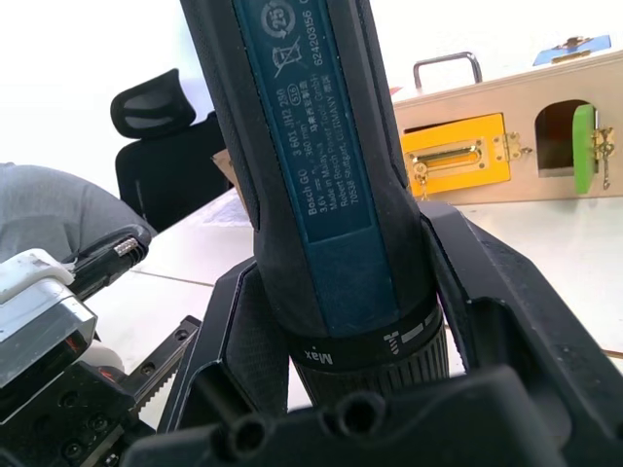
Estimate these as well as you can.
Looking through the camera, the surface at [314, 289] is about 7.1 cm away.
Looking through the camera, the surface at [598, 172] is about 34.8 cm away.
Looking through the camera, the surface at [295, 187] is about 6.5 cm away.
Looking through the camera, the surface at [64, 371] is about 11.3 cm away.
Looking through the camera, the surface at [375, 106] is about 6.4 cm away.
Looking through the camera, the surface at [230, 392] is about 6.2 cm away.
